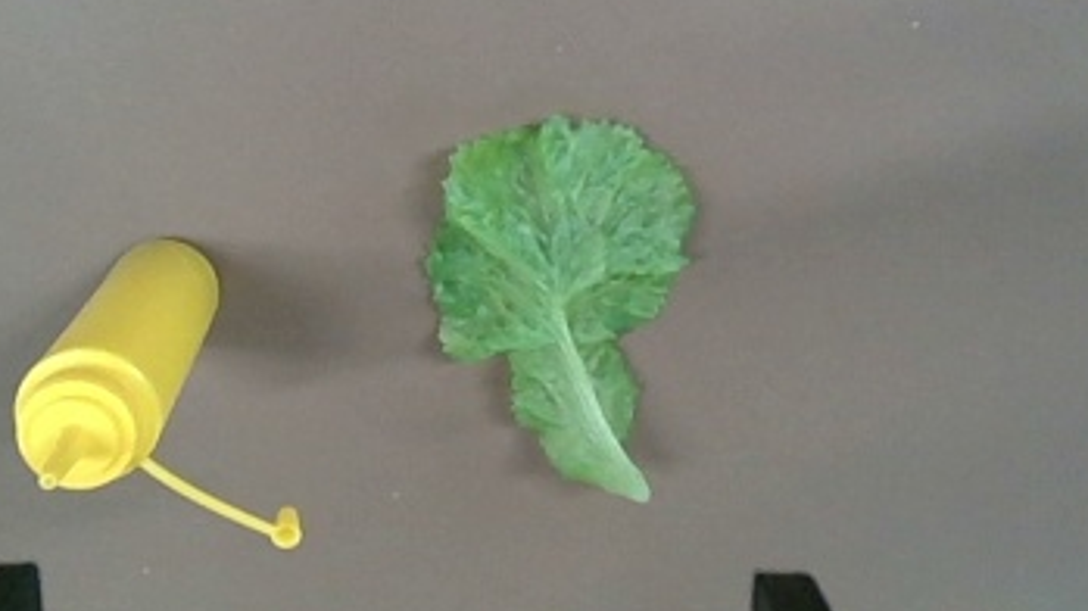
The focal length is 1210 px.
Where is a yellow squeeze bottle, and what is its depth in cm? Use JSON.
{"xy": [95, 403], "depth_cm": 38.1}
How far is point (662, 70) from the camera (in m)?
0.522
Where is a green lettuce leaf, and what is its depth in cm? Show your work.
Location: (553, 257)
Opposite edges: (529, 425), (579, 124)
Apparent size = √((579 − 529)² + (425 − 124)²) = 305 px
Physical size ≈ 13.6 cm
Depth = focal length × physical size ÷ apparent size = 1210 × 13.6 ÷ 305 = 54.0 cm
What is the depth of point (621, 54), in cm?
51.9
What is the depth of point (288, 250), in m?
0.529
